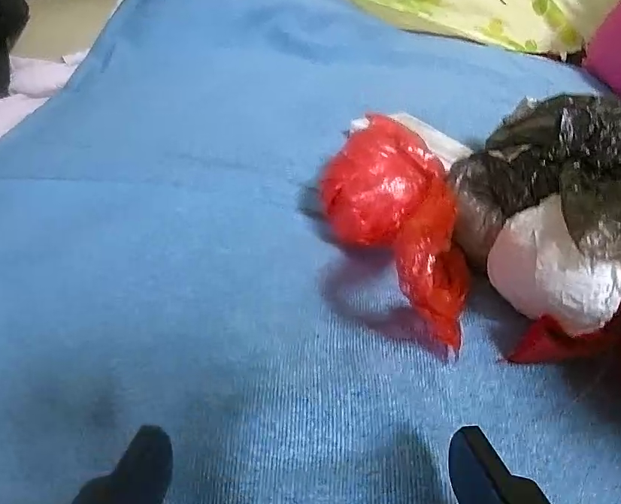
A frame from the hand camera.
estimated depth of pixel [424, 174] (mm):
203
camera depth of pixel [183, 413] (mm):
142
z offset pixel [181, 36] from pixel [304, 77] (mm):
61
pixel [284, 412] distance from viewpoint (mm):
145
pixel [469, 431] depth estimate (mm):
106
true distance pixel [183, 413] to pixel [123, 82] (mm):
348
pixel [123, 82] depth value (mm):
385
